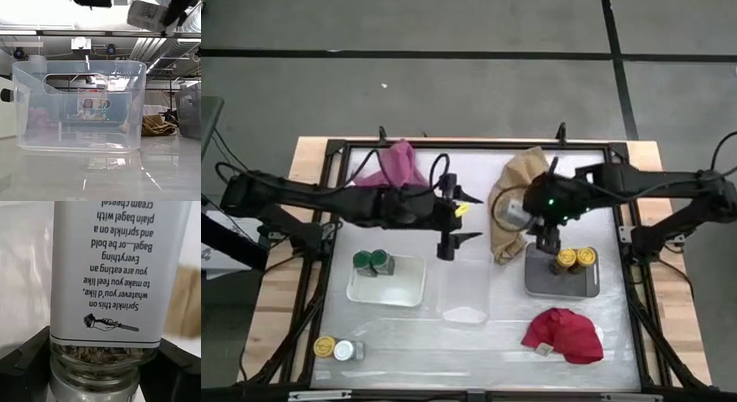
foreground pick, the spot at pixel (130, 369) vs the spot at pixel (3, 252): spot at pixel (130, 369)
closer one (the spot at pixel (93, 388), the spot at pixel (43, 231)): spot at pixel (93, 388)
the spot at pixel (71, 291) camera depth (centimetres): 6.0
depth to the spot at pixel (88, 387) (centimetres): 6.9
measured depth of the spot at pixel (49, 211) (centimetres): 34.9
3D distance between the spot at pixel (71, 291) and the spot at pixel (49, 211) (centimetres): 35.1
